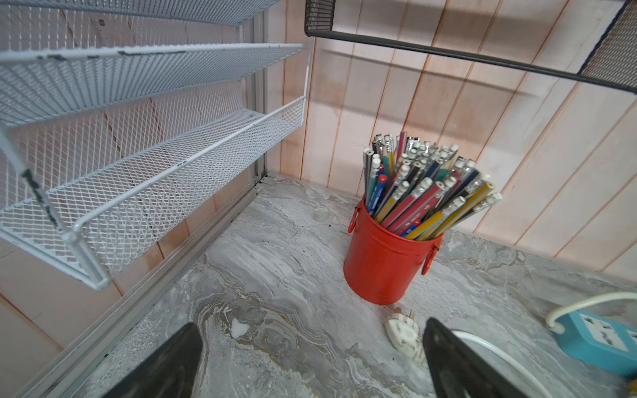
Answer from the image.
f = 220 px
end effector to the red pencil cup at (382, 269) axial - 13.6 centimetres
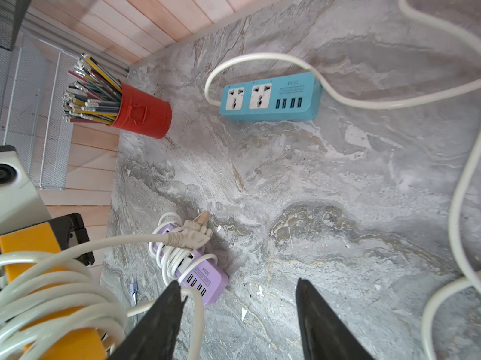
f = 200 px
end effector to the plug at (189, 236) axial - 20.8 centimetres
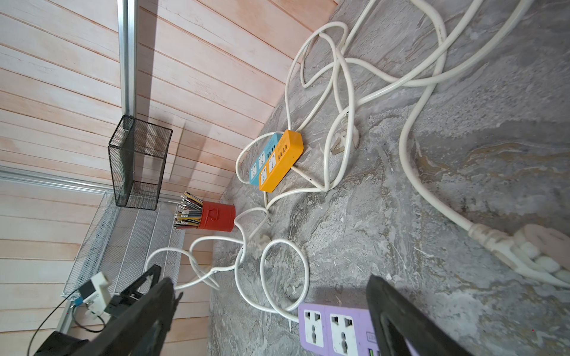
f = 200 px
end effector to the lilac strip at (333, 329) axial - 7.1 centimetres
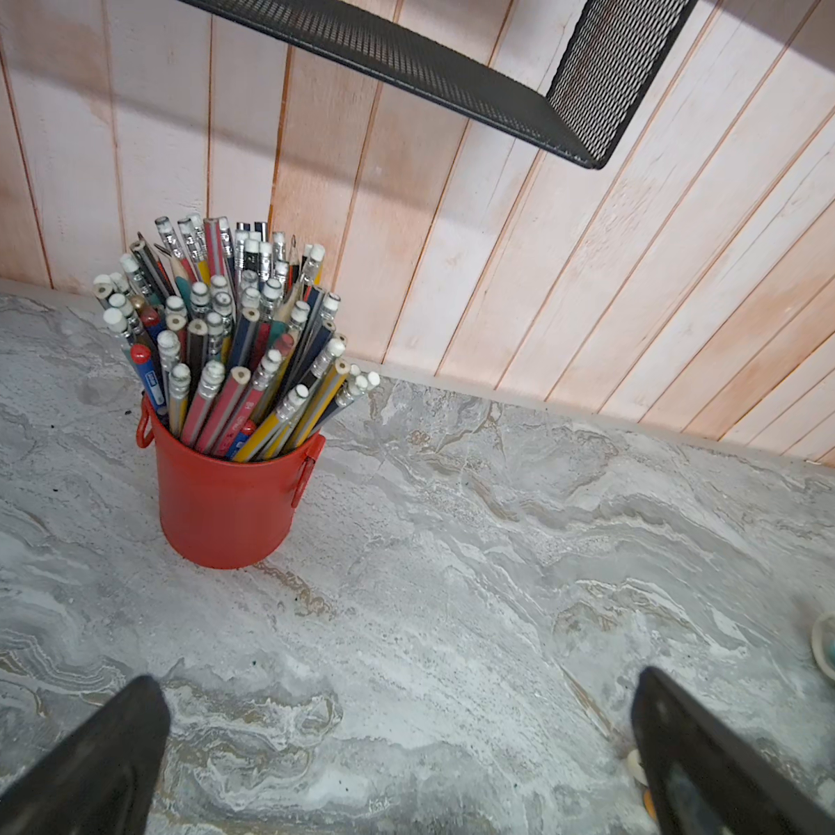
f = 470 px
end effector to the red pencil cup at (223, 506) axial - 14.8 centimetres
